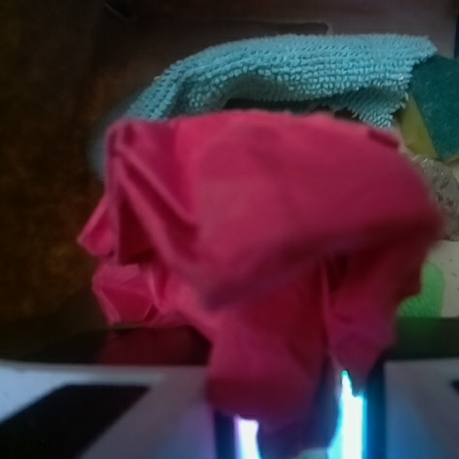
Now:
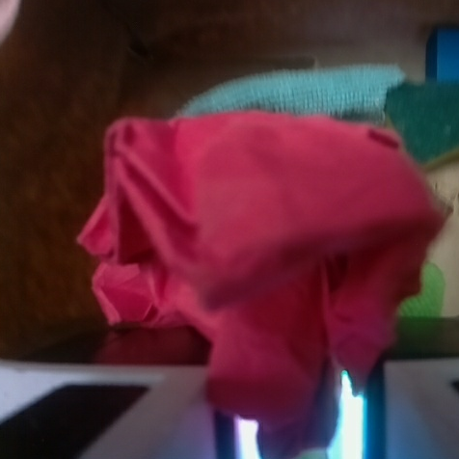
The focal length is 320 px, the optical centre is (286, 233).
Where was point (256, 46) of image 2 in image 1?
[259, 9]
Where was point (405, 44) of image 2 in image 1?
[433, 16]
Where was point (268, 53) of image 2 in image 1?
[273, 18]
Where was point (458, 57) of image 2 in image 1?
out of view
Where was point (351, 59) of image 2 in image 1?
[370, 29]
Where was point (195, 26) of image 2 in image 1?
out of view
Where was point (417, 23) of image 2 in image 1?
out of view
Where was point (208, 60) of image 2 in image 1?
[203, 23]
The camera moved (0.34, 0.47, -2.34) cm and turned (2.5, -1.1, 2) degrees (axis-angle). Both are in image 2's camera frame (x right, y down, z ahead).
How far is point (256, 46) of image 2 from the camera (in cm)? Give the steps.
In image 1: (259, 9)
Lens distortion: too large to triangulate
Depth by eye: about 17.3 cm
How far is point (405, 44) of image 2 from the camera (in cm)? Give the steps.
In image 1: (433, 16)
Lens distortion: too large to triangulate
Depth by eye: about 16.7 cm
